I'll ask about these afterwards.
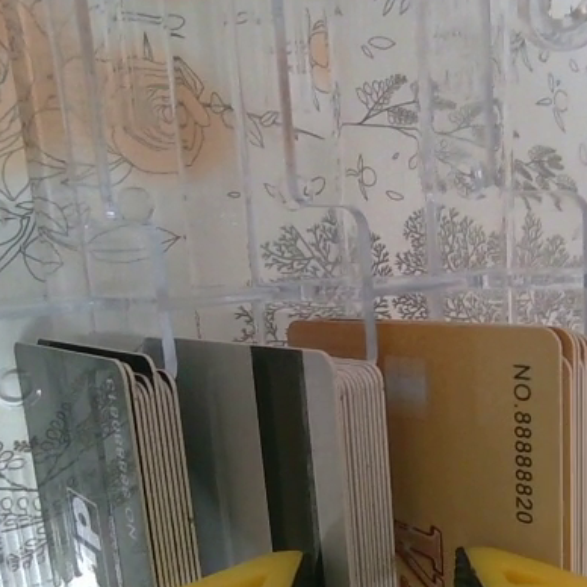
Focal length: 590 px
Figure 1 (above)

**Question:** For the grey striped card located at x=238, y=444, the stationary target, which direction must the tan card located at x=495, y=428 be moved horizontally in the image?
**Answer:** left

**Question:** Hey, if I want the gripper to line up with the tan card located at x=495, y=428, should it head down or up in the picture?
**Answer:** up

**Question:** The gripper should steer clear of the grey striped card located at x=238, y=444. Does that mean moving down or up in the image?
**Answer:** down

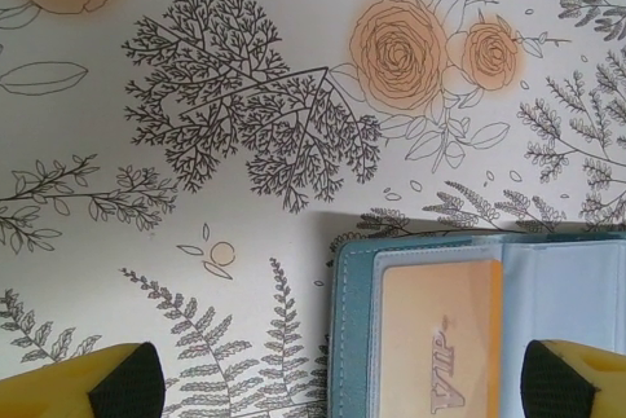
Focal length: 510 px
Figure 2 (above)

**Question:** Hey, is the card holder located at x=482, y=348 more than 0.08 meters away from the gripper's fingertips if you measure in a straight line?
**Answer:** yes

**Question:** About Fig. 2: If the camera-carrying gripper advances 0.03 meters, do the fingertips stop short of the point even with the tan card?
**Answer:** yes

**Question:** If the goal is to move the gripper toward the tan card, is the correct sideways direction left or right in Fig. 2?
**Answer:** right

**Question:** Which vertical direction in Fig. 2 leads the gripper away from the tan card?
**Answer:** up

